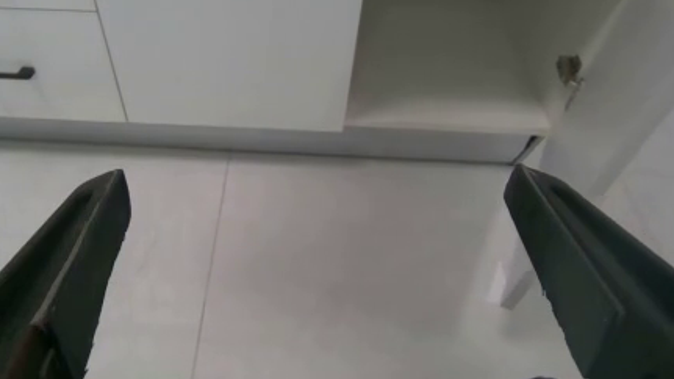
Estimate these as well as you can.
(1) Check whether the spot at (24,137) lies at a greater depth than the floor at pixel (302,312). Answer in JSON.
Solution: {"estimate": true}
